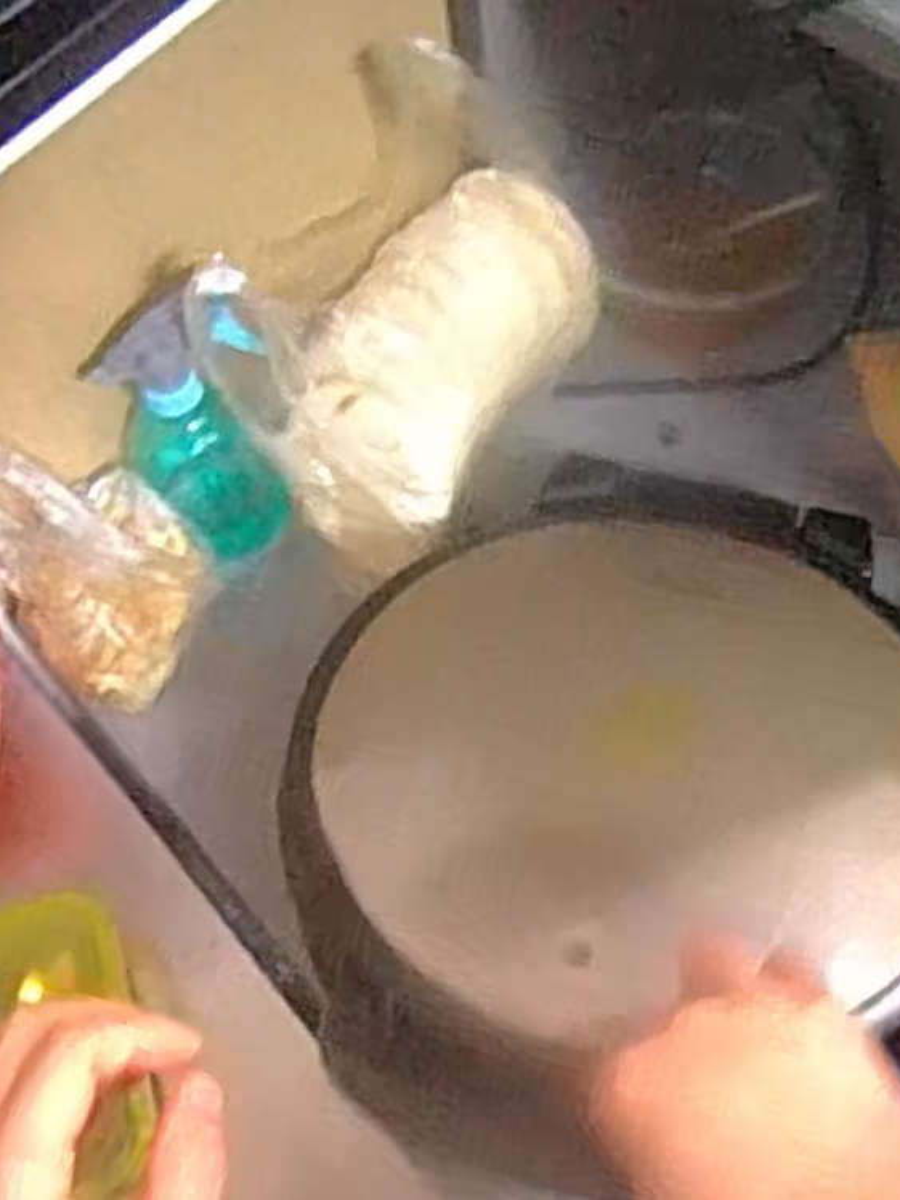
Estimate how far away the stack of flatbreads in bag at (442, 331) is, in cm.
71.8
